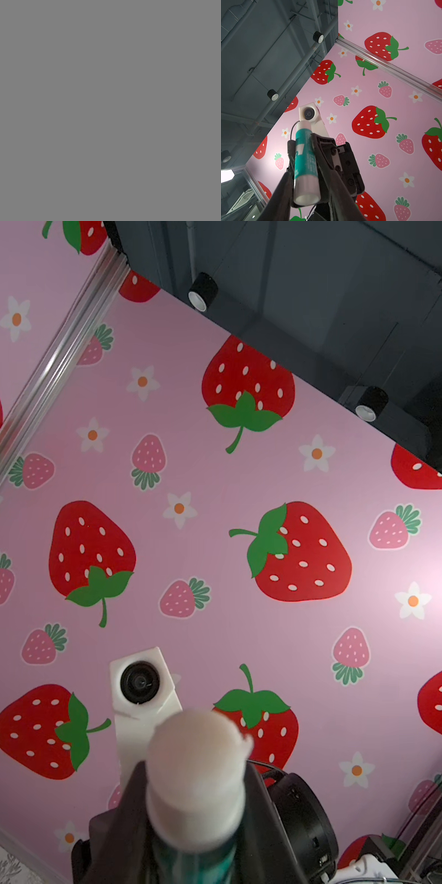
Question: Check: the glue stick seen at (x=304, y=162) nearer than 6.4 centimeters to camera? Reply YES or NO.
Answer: NO

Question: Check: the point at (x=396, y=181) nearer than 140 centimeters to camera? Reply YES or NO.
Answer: YES

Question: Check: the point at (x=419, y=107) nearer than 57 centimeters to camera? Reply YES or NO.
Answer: NO

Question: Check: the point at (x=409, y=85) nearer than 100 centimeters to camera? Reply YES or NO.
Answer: YES

